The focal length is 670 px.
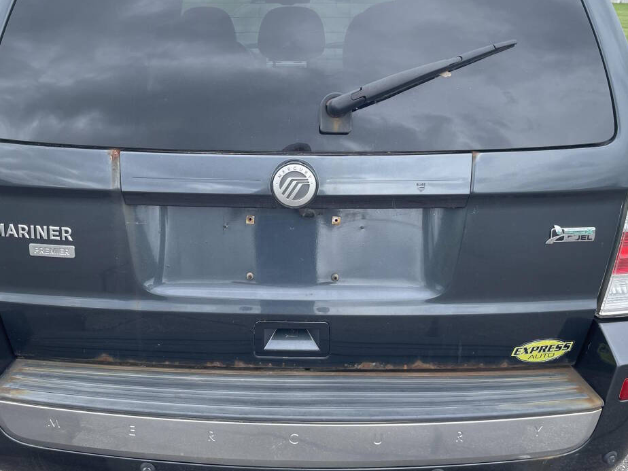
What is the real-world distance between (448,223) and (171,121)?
80 centimetres

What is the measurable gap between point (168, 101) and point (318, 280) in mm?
642

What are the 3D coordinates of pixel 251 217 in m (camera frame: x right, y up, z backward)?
(-0.17, 0.05, -1.81)

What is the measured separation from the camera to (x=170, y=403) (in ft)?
5.92

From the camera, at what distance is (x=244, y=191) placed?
1.75 m

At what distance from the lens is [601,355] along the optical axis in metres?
1.95

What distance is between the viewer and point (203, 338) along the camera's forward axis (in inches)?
74.8

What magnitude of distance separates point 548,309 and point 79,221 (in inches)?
52.2

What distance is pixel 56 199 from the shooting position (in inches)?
70.2

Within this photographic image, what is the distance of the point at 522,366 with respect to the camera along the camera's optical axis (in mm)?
2005

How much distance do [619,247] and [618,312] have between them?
0.64 feet

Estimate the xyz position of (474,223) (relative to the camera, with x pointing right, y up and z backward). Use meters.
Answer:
(0.43, 0.03, -1.84)

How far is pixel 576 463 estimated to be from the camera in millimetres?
1994

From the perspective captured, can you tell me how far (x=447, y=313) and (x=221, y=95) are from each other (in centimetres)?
87

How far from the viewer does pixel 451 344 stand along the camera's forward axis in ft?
6.40

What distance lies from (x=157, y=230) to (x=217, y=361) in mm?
425

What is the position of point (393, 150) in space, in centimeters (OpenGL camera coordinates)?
(21, 23, -179)

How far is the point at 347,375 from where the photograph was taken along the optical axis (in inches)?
77.1
